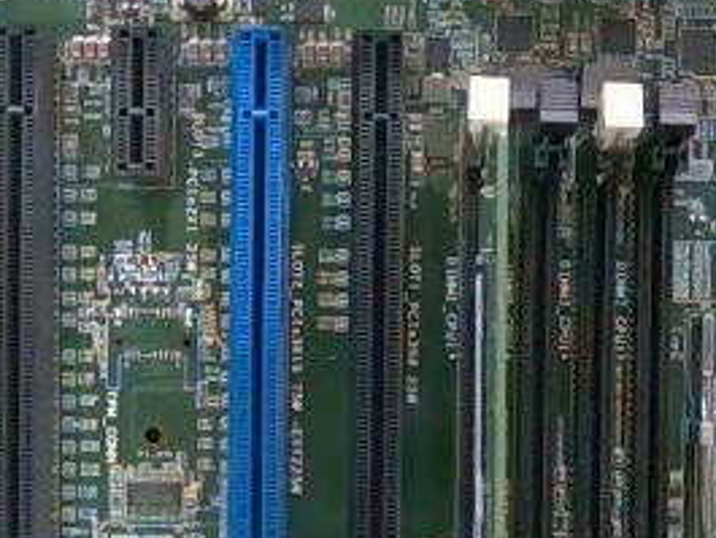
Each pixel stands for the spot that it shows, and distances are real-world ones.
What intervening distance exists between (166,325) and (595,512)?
0.084 m

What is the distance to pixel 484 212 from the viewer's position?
18.5 centimetres

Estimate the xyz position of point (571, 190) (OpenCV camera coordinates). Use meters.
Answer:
(0.038, -0.014, 0.189)

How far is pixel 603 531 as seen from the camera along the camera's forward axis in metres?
0.184

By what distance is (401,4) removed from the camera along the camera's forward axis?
195mm

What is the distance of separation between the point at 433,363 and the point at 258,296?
33 millimetres

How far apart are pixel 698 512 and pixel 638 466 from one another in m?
0.014

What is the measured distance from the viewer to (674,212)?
19.0 cm

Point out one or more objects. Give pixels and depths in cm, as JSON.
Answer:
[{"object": "circuit board", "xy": [160, 377], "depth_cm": 19.2}]

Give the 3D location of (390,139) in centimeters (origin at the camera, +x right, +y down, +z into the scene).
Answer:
(0.6, -2.2, 19.0)

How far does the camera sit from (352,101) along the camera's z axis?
19.4 centimetres

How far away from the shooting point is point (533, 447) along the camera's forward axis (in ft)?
0.611

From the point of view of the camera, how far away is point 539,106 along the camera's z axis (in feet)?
0.573

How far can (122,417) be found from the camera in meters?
0.192

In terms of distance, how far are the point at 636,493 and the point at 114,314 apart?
0.322 ft
